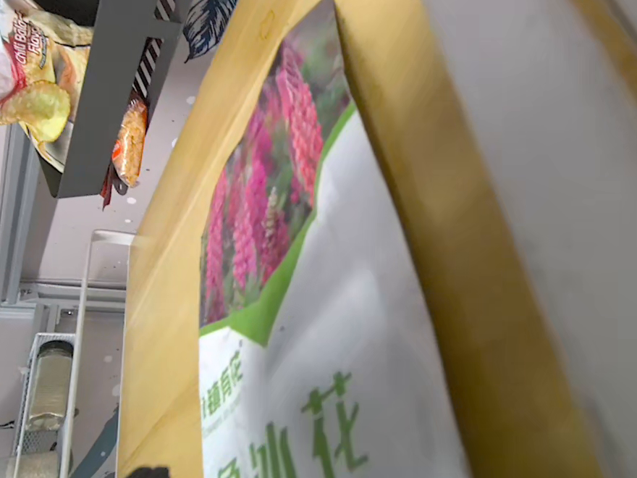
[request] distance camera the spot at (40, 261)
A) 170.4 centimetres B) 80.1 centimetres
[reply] B) 80.1 centimetres
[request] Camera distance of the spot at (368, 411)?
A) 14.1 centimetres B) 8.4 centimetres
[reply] B) 8.4 centimetres
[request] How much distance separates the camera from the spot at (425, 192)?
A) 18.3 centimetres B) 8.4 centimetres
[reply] B) 8.4 centimetres
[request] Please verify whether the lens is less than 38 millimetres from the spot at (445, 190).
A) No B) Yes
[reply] A) No
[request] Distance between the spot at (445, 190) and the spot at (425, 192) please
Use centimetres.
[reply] 0.5 centimetres.
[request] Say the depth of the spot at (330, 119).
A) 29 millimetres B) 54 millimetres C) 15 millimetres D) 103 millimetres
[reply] D) 103 millimetres
